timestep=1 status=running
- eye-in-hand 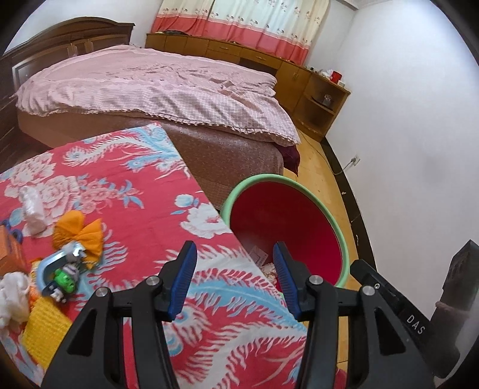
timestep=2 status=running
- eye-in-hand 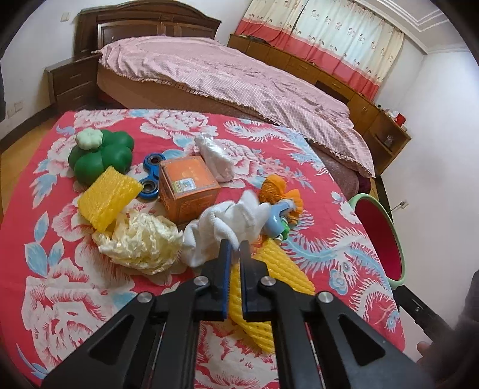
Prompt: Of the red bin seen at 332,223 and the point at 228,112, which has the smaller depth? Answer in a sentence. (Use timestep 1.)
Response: Pretty sure it's the red bin seen at 332,223.

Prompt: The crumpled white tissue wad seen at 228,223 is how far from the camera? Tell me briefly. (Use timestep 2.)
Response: 12.7 cm.

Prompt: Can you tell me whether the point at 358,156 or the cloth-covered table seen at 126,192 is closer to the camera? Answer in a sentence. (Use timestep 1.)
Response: It looks like the cloth-covered table seen at 126,192 is nearer.

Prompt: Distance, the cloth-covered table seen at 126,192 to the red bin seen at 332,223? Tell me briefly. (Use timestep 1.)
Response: Close to 36.7 cm.

